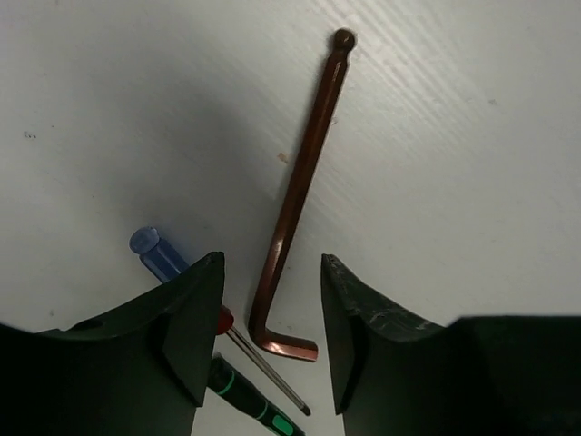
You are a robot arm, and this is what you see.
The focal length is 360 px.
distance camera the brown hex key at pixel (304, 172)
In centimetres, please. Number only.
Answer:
17.4
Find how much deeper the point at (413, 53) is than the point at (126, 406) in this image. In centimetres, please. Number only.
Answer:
9.2
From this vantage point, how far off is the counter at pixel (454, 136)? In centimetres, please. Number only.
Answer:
17.4
